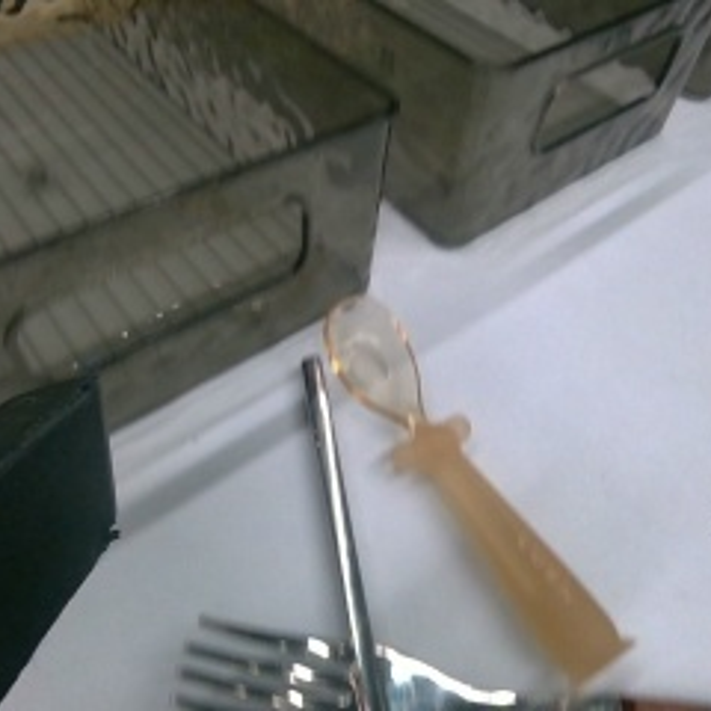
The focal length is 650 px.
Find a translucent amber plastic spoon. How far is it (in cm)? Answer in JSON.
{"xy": [564, 617], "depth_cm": 15.8}
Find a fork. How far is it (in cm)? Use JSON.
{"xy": [274, 671], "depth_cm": 15.8}
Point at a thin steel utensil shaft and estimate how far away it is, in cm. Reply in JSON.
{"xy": [312, 368], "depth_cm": 21.2}
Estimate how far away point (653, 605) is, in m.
0.177
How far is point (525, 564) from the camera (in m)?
0.165
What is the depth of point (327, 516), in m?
0.187
